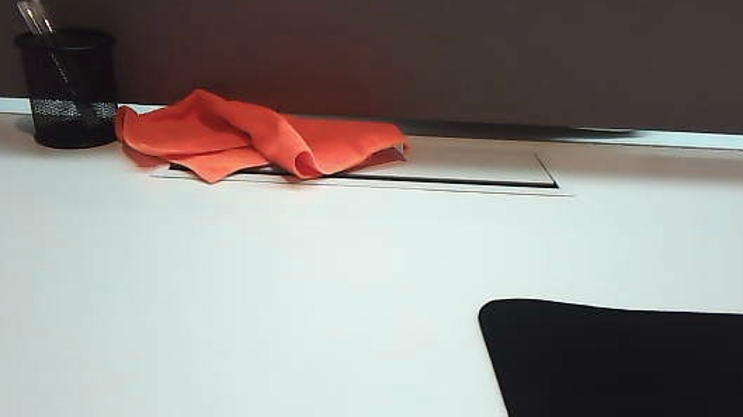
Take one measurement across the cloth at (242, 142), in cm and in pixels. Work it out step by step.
Real span ≈ 26.6 cm
Edges: (117, 120), (374, 166)
Apparent span = √((374 - 117)² + (166 - 120)²) = 261 px
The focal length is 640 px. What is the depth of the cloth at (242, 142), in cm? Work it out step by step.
Depth = focal length · real span / apparent span = 640 · 26.6 / 261 = 65.2 cm
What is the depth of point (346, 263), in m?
0.472
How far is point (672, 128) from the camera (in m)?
0.723
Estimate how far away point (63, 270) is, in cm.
44.1
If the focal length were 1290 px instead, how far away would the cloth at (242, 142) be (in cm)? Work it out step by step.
Depth = focal length · real span / apparent span = 1290 · 26.6 / 261 = 131.5 cm
